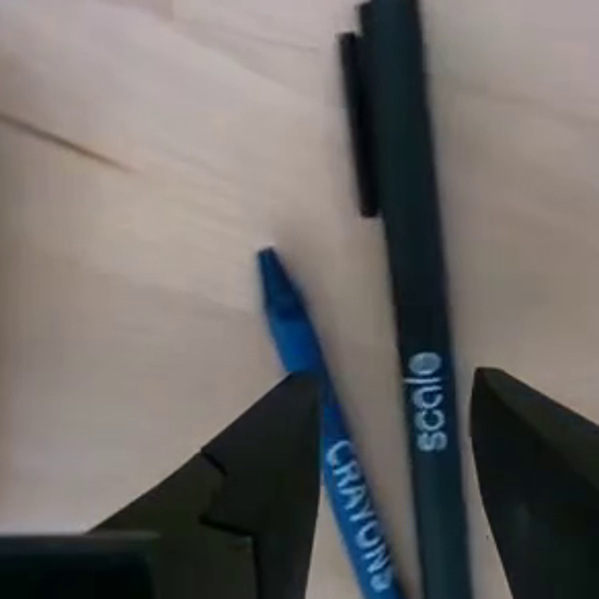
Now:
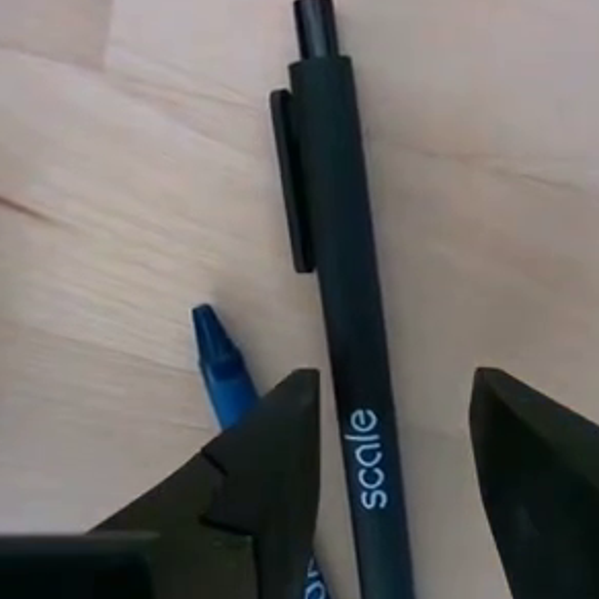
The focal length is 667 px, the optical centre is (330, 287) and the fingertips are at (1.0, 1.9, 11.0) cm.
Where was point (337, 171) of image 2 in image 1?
[404, 114]
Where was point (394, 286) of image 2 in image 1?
[456, 231]
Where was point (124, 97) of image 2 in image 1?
[192, 42]
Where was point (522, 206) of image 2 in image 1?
[586, 150]
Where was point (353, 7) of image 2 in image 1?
out of view
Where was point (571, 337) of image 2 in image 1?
out of view
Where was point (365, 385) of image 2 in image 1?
[424, 331]
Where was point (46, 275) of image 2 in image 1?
[115, 220]
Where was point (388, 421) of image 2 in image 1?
[448, 365]
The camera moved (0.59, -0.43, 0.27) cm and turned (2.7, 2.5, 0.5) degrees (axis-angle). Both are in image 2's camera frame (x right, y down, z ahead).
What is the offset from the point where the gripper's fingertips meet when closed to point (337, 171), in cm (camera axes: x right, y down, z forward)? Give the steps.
In image 1: (404, 114)
Lens distortion: small
Corrected for the turn = (404, 114) rotated by (-2.7, -2.5, -0.5) degrees = (373, 147)
Shift in x = 373 - 337 = 36 px
Pixels from centre = 373 - 330 = 43 px
Depth = (focal length × move right - pixels from centre × move ahead) / shift = (667 × 0.59 - 43 × 0.27) / 36 = (393.53 - 11.61) / 36 = 381.92 / 36 = 10.6 cm
Right of the camera = (x - centre x) × depth / focal length = (337 - 330) × 10.6 / 667 = 0.1 cm
Down from the camera = (y - centre y) × depth / focal length = (171 - 287) × 10.6 / 667 = -1.8 cm
From the fingertips = (right, down, depth) - fingertips = (0.1, -1.8, 10.6) - (1.0, 1.9, 11.0) = (-0.9, -3.7, -0.4) cm
If I closed now, would that point be between the fingertips? no
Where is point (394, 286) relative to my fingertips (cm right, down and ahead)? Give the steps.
In image 1: (456, 231)
Lens distortion: small
Corrected for the turn = (456, 231) rotated by (-2.7, -2.5, -0.5) degrees = (425, 262)
Shift in x = 425 - 394 = 31 px
Pixels from centre = 425 - 330 = 95 px
Depth = (focal length × move right - pixels from centre × move ahead) / shift = (667 × 0.59 - 95 × 0.27) / 31 = (393.53 - 25.65) / 31 = 367.88 / 31 = 11.9 cm
Right of the camera = (x - centre x) × depth / focal length = (394 - 330) × 11.9 / 667 = 1.1 cm
Down from the camera = (y - centre y) × depth / focal length = (286 - 287) × 11.9 / 667 = 0.0 cm
From the fingertips = (right, down, depth) - fingertips = (1.1, 0.0, 11.9) - (1.0, 1.9, 11.0) = (0.1, -1.9, 0.9) cm
If I closed now, would that point be between the fingertips? no
